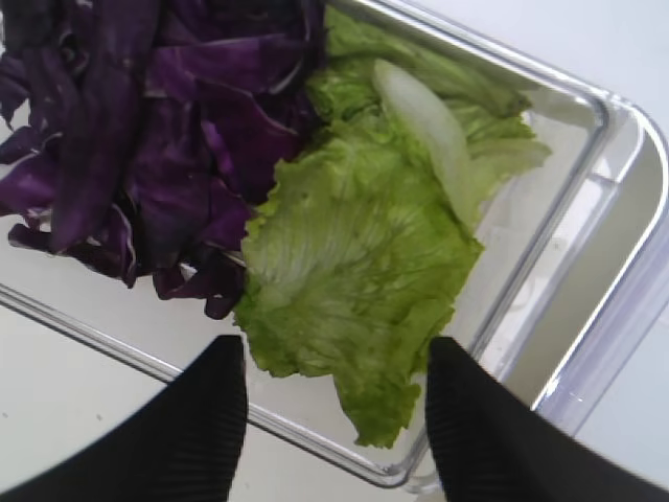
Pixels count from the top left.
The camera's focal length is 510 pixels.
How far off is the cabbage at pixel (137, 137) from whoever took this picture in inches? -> about 7.0 in
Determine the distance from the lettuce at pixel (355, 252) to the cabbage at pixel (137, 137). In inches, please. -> about 3.4 in
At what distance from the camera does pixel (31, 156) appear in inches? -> about 7.2 in
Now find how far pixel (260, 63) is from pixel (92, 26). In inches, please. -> about 2.2 in
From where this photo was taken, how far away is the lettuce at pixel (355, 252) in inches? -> about 7.0 in
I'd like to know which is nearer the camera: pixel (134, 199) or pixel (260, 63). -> pixel (260, 63)
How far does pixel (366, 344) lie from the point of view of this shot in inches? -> about 7.0 in
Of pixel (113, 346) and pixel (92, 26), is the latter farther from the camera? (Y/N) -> N
